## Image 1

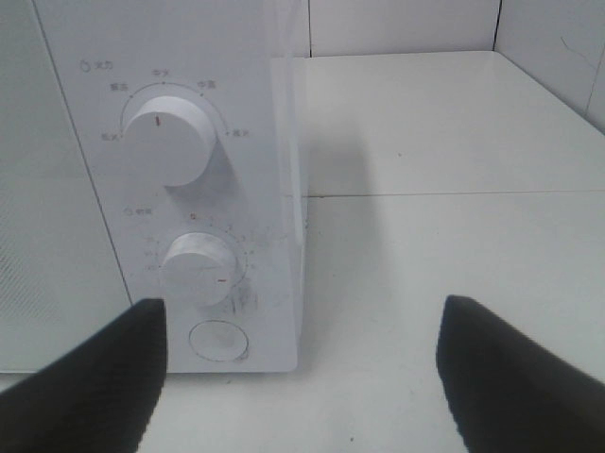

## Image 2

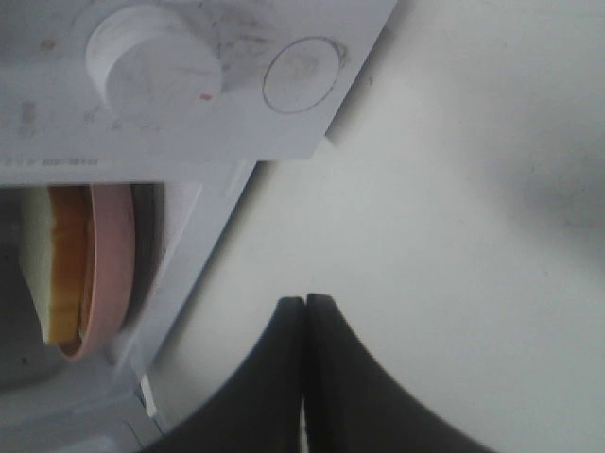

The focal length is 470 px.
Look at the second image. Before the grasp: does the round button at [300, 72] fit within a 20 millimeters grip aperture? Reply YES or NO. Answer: NO
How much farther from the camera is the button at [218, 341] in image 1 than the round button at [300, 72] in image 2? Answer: 99 millimeters
